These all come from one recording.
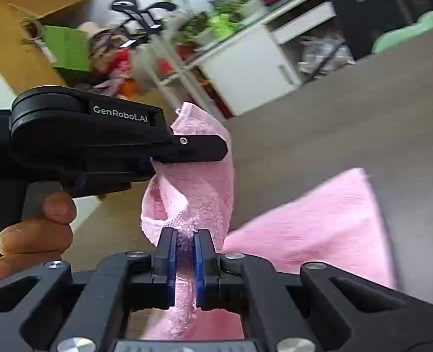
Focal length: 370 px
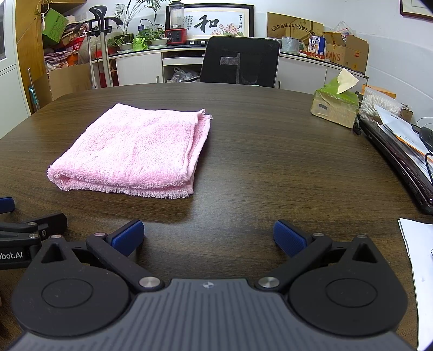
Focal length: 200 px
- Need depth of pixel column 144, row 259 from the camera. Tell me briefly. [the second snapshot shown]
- Its depth is about 107 millimetres.
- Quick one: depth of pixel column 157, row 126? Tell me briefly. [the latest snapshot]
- Looks like 182 millimetres.
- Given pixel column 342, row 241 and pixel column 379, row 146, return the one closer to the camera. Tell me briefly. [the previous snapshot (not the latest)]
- The closer one is pixel column 342, row 241.
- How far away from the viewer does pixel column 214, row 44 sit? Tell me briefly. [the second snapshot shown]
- Roughly 921 millimetres.
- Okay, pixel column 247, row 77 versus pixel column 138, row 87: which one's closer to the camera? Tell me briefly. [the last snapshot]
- The closer one is pixel column 138, row 87.
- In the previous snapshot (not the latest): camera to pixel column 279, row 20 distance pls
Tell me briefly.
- The depth is 1480 millimetres.
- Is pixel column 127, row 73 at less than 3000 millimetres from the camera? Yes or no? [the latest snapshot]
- yes
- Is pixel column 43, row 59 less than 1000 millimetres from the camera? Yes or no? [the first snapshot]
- no
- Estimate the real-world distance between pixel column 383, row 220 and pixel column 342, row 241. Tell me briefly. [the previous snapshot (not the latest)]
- About 33 millimetres.
